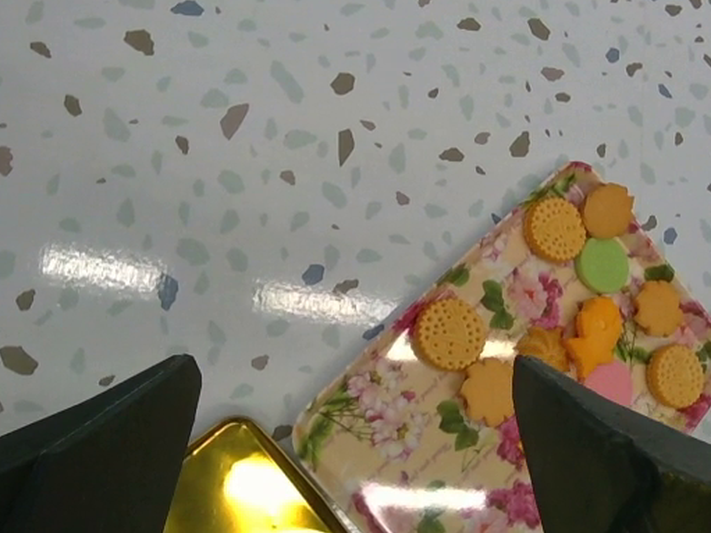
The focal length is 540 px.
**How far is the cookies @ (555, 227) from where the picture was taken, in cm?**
about 38.3 centimetres

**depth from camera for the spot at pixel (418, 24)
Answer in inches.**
about 15.7 inches

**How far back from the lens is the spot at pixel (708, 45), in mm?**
about 469 millimetres

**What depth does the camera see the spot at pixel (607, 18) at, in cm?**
about 44.4 centimetres

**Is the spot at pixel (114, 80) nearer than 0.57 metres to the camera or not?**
yes

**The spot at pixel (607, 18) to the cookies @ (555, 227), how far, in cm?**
about 20.2 centimetres

